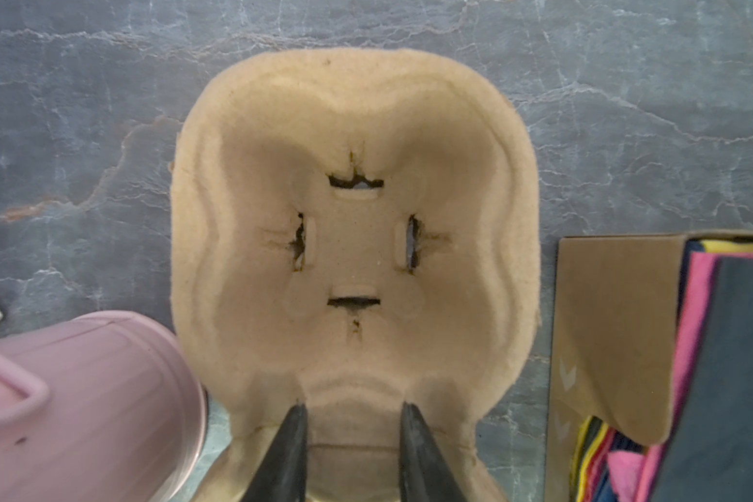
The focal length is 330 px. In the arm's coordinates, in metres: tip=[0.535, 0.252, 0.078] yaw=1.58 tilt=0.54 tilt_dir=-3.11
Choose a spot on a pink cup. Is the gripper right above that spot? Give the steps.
Pink cup: pixel (43, 434)
Going straight down, the gripper lands at: (349, 427)
Gap right in the image ≈ -0.082 m
Gap up in the image ≈ 0.002 m
Image right, in the arm's axes = (cos(yaw), sin(yaw)) = (cos(1.58), sin(1.58)) = (-0.009, 1.000)
Image up, in the arm's axes = (-sin(yaw), cos(yaw)) = (-1.000, -0.009)
Move = gap right × image right + gap up × image up = -0.082 × (-0.009, 1.000) + 0.002 × (-1.000, -0.009) = (-0.001, -0.082) m
New position = tip + move = (0.535, 0.252) + (-0.001, -0.082) = (0.534, 0.170) m
Distance to move = √((-0.001)² + (-0.082)²) = 0.082 m
Lined up (within 0.02 m)? 0.082 ≥ 0.02, so no
